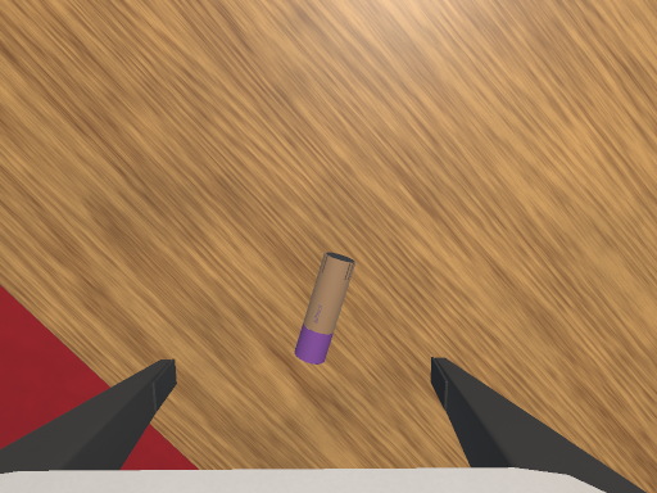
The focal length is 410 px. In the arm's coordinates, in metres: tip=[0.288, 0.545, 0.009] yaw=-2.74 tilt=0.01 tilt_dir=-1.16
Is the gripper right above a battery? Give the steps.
Battery: pixel (324, 307)
Going straight down, the gripper lands at: (312, 297)
Gap right in the picture ≈ 0.008 m
Gap up in the picture ≈ -0.004 m
Picture right, in the arm's axes = (cos(yaw), sin(yaw)) = (cos(-2.74), sin(-2.74)) = (-0.920, -0.391)
Picture up, in the arm's axes = (-sin(yaw), cos(yaw)) = (0.391, -0.920)
Move = gap right * picture right + gap up * picture up = 0.008 * (-0.920, -0.391) + (-0.004) * (0.391, -0.920) = (-0.009, 0.001) m
Goal = tip + move = (0.288, 0.545) + (-0.009, 0.001) = (0.279, 0.546) m
Distance to move = sqrt((-0.009)^2 + 0.001^2) = 0.009 m
Lined up (within 0.02 m)? 0.009 < 0.02, so yes
